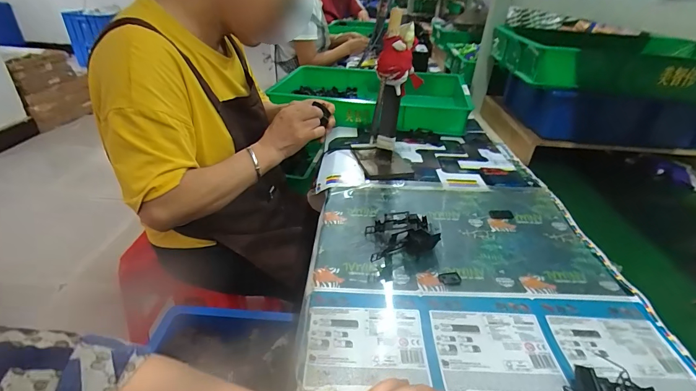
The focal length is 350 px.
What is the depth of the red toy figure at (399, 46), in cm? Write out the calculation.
Opposite edges: (392, 9), (404, 95)
Physical span ≈ 16.3 cm
Span in the image = sqrt((404 - 392)^2 + (95 - 9)^2) = 87 px
Distance from the camera = focal length * physical span / span in the image = 350 * 16.3 / 87 = 65.6 cm
